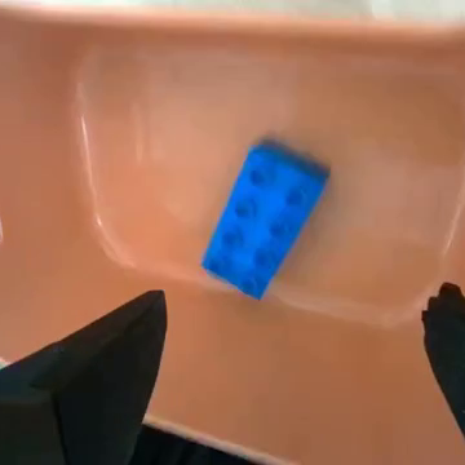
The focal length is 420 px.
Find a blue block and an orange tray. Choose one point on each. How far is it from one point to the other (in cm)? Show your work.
Blue block: at (264, 221), depth ≈ 16.3 cm
Orange tray: at (221, 154), depth ≈ 17.8 cm
Gap across the image ≈ 3.4 cm
Depth gap = 17.8 - 16.3 = 1.5 cm
Straight-line distance = sqrt(gap across the image^2 + depth gap^2) = sqrt(3.4^2 + 1.5^2) = 3.7 cm
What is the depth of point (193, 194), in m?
0.19
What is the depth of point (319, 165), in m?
0.17
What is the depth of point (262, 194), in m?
0.16
